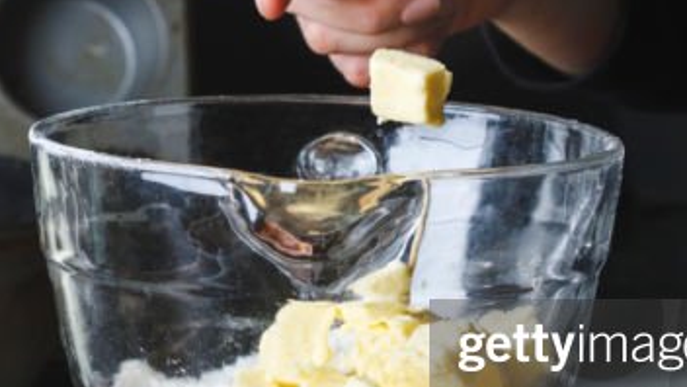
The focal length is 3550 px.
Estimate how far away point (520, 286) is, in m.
0.940
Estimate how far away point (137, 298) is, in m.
0.949
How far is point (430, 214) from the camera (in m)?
0.923
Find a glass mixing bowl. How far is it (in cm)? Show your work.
Position in the image: (334, 374)
Endpoints: (75, 366), (598, 270)
Size in the image = sqrt((598 - 75)^2 + (366 - 270)^2) = 532 px
Real size ≈ 14.1 cm
Depth = focal length * real size / size in the image = 3550 * 14.1 / 532 = 94.1 cm
